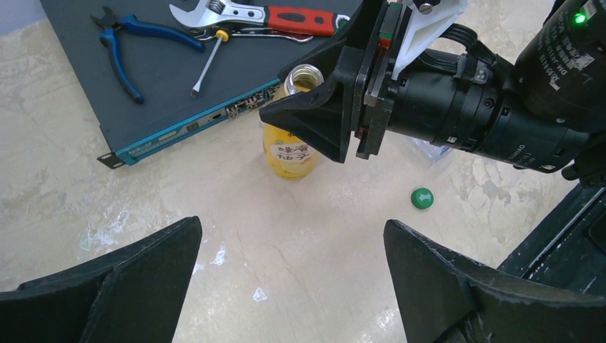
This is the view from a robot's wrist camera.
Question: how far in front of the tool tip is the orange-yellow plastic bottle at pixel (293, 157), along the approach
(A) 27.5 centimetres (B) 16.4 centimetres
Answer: B

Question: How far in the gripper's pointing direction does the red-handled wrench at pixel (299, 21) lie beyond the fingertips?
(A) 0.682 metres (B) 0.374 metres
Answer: B

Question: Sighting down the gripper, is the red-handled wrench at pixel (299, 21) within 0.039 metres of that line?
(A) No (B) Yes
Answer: A

